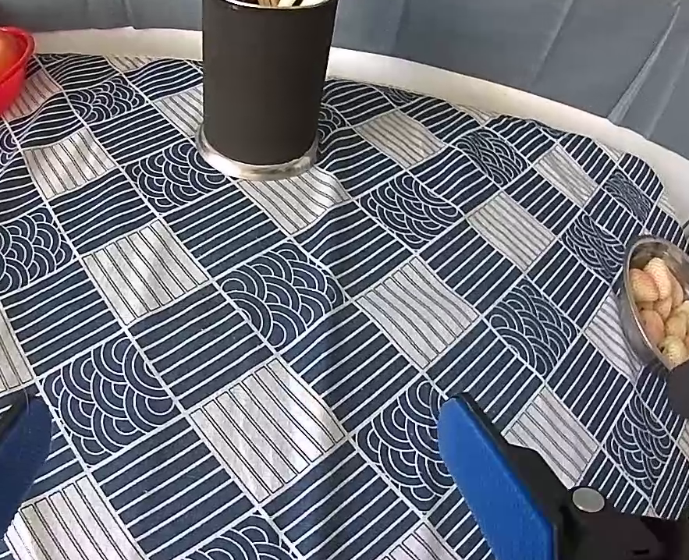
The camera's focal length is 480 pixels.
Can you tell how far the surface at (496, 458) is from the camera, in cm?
9.5
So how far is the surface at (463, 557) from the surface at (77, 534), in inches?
9.8
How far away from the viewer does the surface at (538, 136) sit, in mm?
539
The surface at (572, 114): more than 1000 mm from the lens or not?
No.
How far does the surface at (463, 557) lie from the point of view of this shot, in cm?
27.8
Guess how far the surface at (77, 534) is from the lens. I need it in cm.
23.2
